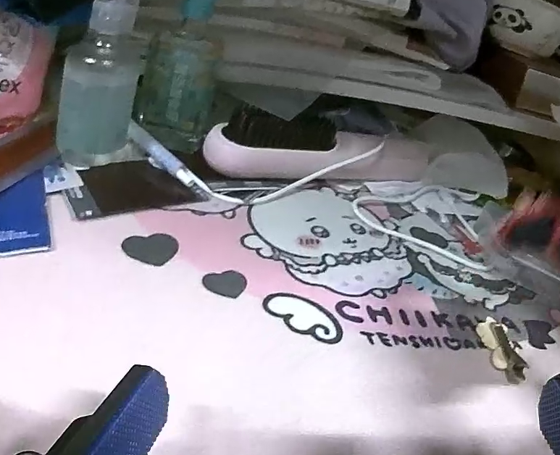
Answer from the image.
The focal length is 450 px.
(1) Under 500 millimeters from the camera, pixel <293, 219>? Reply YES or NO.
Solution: YES
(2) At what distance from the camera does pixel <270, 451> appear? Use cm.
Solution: 14.7 centimeters
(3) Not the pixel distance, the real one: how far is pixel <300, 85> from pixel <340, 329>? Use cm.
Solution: 18.6 centimeters
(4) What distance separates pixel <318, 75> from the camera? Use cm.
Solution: 31.8 centimeters
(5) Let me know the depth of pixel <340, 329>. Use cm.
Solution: 20.8 centimeters
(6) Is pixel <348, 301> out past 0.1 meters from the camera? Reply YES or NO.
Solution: YES
